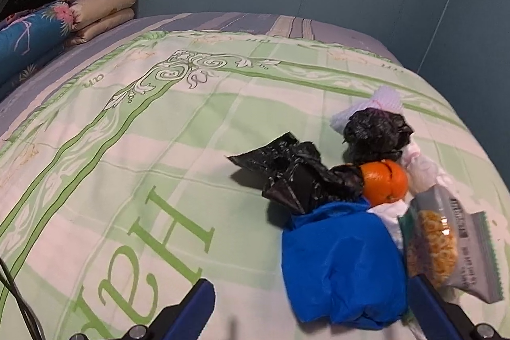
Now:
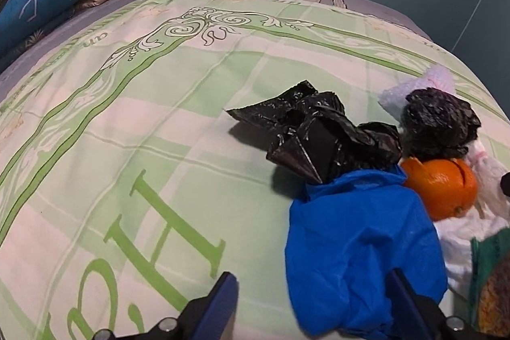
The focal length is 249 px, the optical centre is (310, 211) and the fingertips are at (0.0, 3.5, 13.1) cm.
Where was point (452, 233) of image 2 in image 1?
[383, 214]
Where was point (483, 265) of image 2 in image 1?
[405, 232]
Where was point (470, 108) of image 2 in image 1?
[402, 119]
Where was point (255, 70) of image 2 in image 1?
[232, 108]
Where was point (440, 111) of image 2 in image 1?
[371, 125]
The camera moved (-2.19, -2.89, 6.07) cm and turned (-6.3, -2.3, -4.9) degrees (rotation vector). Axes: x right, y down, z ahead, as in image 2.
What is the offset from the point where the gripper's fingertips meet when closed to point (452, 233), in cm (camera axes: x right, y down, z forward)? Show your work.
In image 1: (383, 214)
Lens distortion: too large to triangulate
Depth ≈ 13.6 cm
Right of the camera ≈ 8.8 cm
Down from the camera ≈ 1.4 cm
From the fingertips = (right, down, depth) − fingertips = (8.8, 1.4, 13.6) − (0.0, 3.5, 13.1) = (8.8, -2.1, 0.5) cm
Is that point where the fingertips would close? no
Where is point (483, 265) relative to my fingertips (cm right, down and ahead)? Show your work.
In image 1: (405, 232)
Lens distortion: too large to triangulate
Depth ≈ 11.1 cm
Right of the camera ≈ 9.6 cm
Down from the camera ≈ 3.0 cm
From the fingertips = (right, down, depth) − fingertips = (9.6, 3.0, 11.1) − (0.0, 3.5, 13.1) = (9.6, -0.5, -2.0) cm
Is that point where the fingertips would close? no
